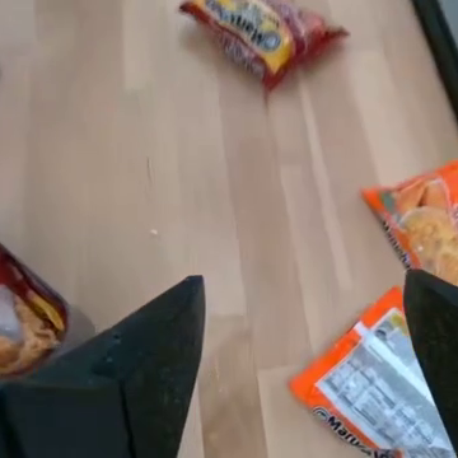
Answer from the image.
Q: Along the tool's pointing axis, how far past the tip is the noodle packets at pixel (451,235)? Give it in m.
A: 0.221
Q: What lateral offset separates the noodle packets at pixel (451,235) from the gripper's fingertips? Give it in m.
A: 0.149 to the right
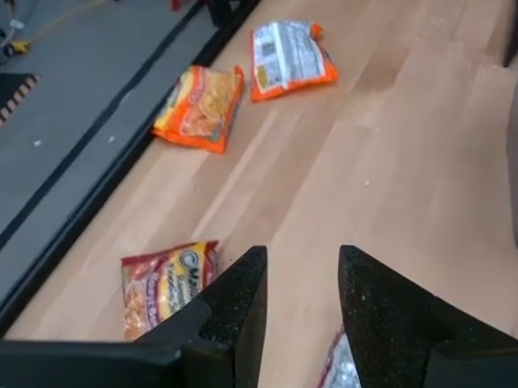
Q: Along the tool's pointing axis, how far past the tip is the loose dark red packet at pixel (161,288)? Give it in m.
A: 0.238
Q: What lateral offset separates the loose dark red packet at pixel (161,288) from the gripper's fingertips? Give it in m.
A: 0.113 to the left
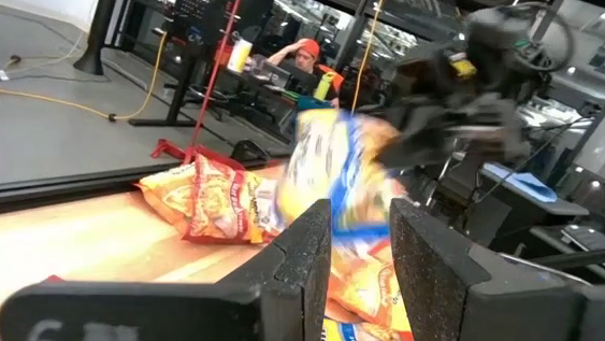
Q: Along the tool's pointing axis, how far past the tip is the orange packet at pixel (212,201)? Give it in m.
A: 0.285
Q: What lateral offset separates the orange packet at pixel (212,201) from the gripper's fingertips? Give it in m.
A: 0.153 to the left
